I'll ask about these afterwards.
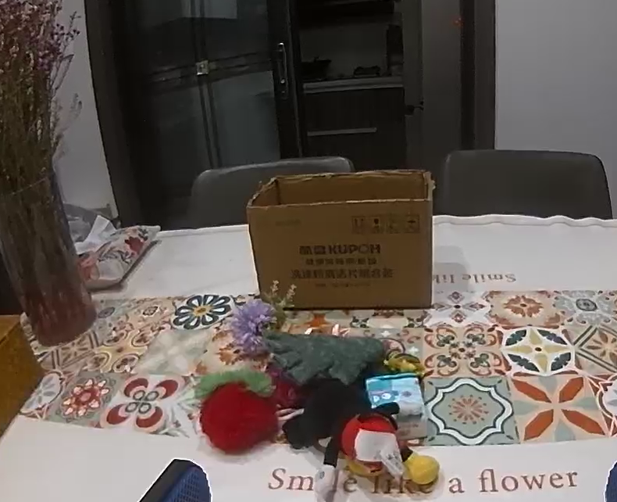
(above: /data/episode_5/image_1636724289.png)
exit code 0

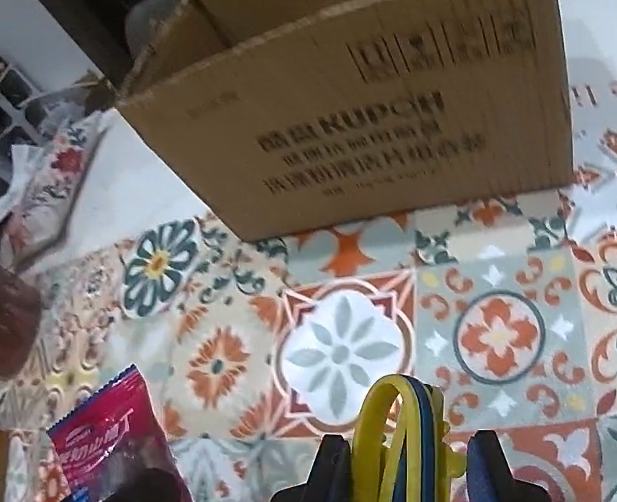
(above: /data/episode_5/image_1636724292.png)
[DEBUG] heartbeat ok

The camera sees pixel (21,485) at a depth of 0.37 m.
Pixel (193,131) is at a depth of 0.26 m.
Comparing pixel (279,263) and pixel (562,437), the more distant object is pixel (279,263).
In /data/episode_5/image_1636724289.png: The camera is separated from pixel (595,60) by 1.39 m.
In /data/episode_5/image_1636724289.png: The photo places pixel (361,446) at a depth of 0.35 m.
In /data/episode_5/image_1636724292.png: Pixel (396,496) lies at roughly 0.10 m from the camera.
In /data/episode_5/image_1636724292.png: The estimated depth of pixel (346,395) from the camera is 0.26 m.
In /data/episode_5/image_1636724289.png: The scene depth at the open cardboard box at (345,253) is 0.61 m.
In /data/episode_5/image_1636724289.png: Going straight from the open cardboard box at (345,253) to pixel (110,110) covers 1.67 m.
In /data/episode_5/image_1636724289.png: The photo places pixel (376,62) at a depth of 3.73 m.
